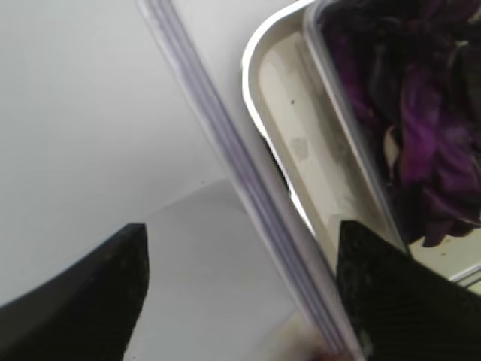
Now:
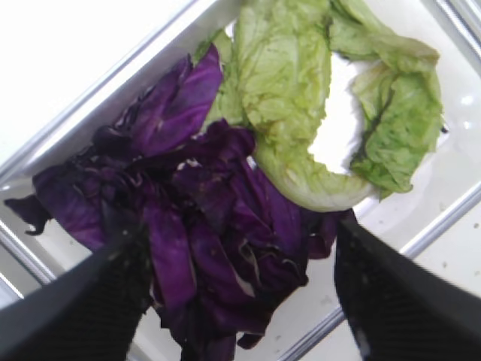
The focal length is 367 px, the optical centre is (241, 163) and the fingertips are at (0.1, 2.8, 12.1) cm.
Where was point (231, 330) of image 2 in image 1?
[448, 216]
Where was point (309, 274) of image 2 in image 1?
out of view
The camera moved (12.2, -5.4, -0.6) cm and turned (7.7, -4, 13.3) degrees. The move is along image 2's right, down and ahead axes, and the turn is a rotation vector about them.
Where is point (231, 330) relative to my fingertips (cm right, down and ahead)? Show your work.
Match in image 1: (448, 216)
Lens distortion: small
Without the rotation = (448, 216) rotated by (-7.7, 4, -13.3) degrees = (501, 215)
Disparity in x = 501 − 231 = 270 px
Pixels from centre = 501 − 241 = 260 px
Depth = (focal length × move right − pixels from centre × move ahead) ÷ disparity = (367 × 12.2 − 260 × (-0.6)) ÷ 270 = (4477.4 − (-156)) ÷ 270 = 4633.4 ÷ 270 = 17.2 cm
Right of the camera = (x − centre x) × depth ÷ focal length = (231 − 241) × 17.2 ÷ 367 = -0.5 cm
Down from the camera = (y − centre y) × depth ÷ focal length = (330 − 163) × 17.2 ÷ 367 = 7.8 cm
From the fingertips = (right, down, depth) − fingertips = (-0.5, 7.8, 17.2) − (0.1, 2.8, 12.1) = (-0.6, 5.0, 5.1) cm
If I closed now, would that point be between the fingertips? no
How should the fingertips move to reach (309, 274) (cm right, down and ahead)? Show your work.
Match in image 1: out of view, so can't triangulate
Estimated depth ≈ 19.9 cm
Right of the camera = (x − centre x) × depth ÷ focal length = (309 − 241) × 19.9 ÷ 367 = 3.7 cm
Down from the camera = (y − centre y) × depth ÷ focal length = (274 − 163) × 19.9 ÷ 367 = 6.0 cm
From the fingertips = (right, down, depth) − fingertips = (3.7, 6.0, 19.9) − (0.1, 2.8, 12.1) = (3.6, 3.2, 7.8) cm
If I closed now, would that point be between the fingertips? no
